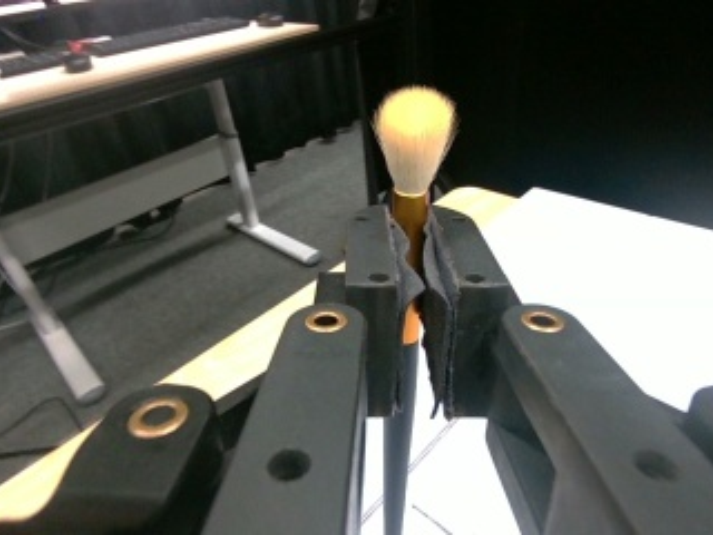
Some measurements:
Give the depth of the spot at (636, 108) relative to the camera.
About 93.6 cm.
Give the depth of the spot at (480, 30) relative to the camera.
About 119.7 cm.
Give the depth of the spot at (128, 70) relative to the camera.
About 100.1 cm.
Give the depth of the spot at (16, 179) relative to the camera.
About 152.0 cm.
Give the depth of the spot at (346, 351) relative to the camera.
About 6.9 cm.
